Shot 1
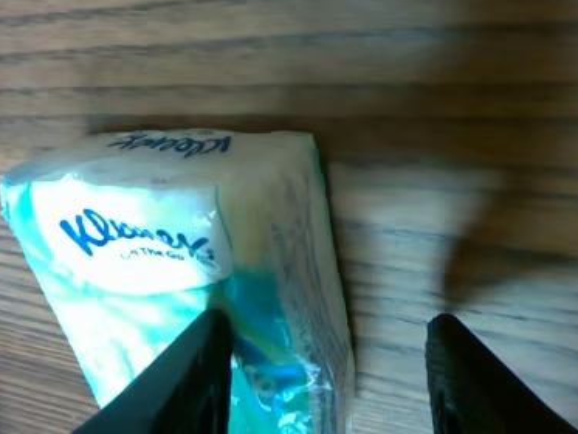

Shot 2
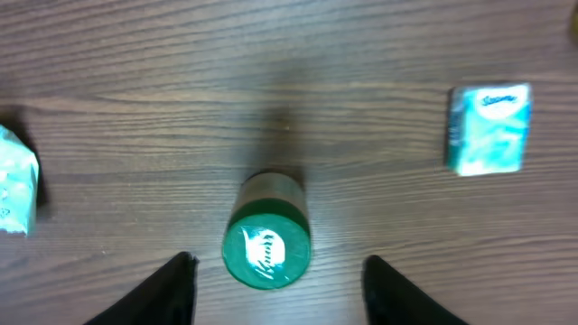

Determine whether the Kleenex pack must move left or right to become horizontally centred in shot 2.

Left

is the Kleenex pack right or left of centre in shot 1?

Left

